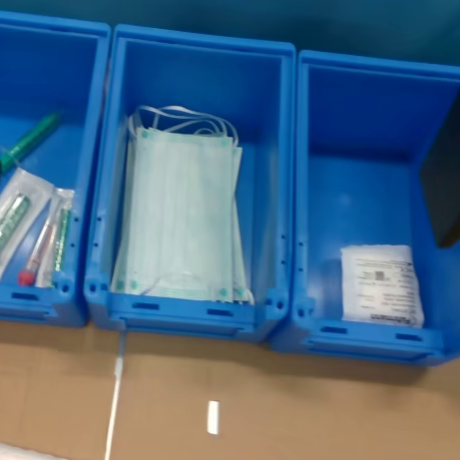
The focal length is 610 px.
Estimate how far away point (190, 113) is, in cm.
59.5
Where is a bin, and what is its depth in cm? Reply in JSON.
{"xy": [385, 140], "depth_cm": 60.4}
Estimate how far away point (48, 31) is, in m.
0.507
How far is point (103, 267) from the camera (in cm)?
46.3
